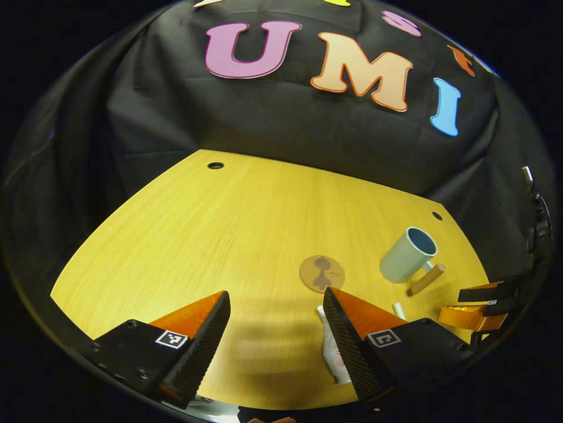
[request] At what distance from the camera does point (308,321) appear? Reply in plain English.
[reply] Its depth is about 0.223 m.
[request] At what distance from the camera does point (131,289) appear? Reply in plain English.
[reply] Its depth is about 0.193 m.
[request] At what distance from the camera does point (413,214) appear? Reply in plain English.
[reply] Its depth is about 0.544 m.
